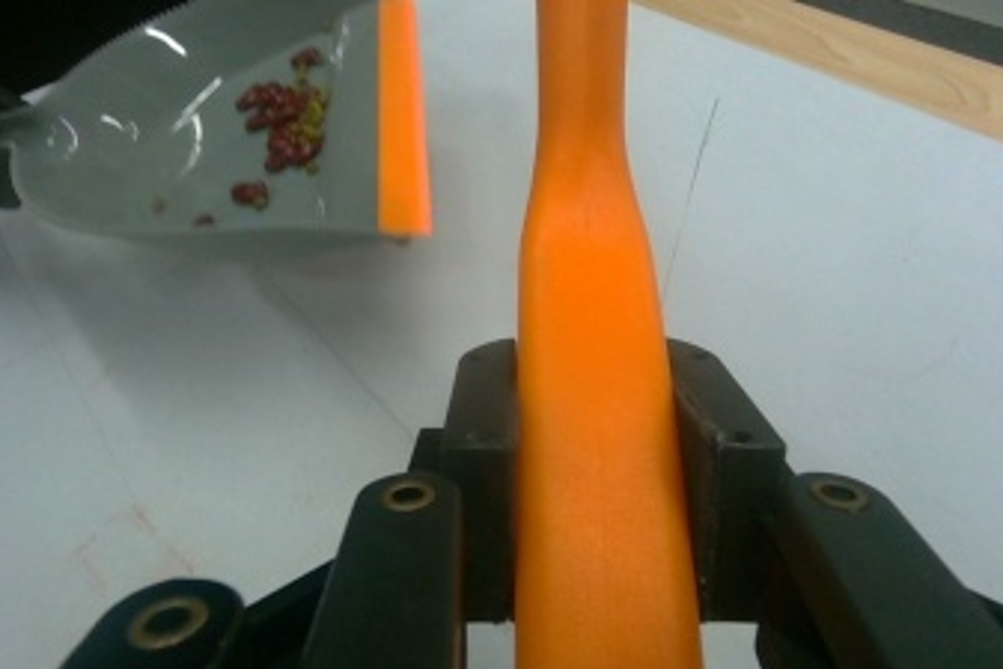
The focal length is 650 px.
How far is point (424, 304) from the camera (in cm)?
28.2
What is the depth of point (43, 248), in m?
0.334
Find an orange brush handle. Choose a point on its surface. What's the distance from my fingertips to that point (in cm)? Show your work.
Where the fingertips would meet: at (577, 393), depth ≈ 11.2 cm
Orange brush handle: at (602, 602), depth ≈ 7.5 cm
Ahead = object depth - fingertip depth = 7.5 - 11.2 = -3.7 cm
Right of the fingertips ≈ 0.0 cm
Down from the fingertips ≈ 2.2 cm
Distance = √(ahead² + right² + down²) = √((-3.7)² + 0.0² + 2.2²) = 4.3 cm
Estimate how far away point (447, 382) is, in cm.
25.6
